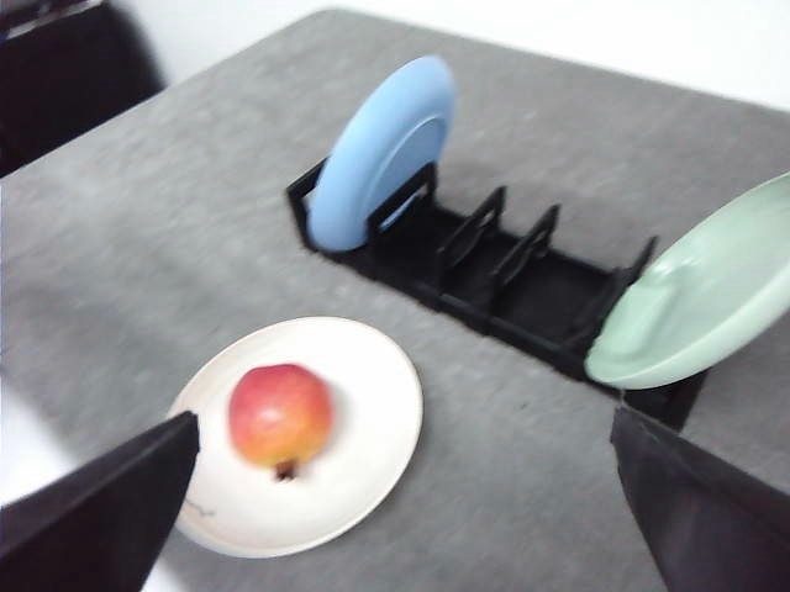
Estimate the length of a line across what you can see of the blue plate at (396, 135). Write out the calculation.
Physical size ≈ 18.7 cm
Edges: (310, 233), (450, 74)
Apparent size = √((450 - 310)² + (233 - 74)²) = 212 px
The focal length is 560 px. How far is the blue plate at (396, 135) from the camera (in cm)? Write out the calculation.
Distance = focal length × physical size / apparent size = 560 × 18.7 / 212 = 49.4 cm
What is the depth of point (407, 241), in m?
0.577
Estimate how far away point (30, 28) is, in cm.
135.1
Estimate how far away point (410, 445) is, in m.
0.414
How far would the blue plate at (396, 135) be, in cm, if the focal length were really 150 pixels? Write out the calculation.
Distance = focal length × physical size / apparent size = 150 × 18.7 / 212 = 13.2 cm
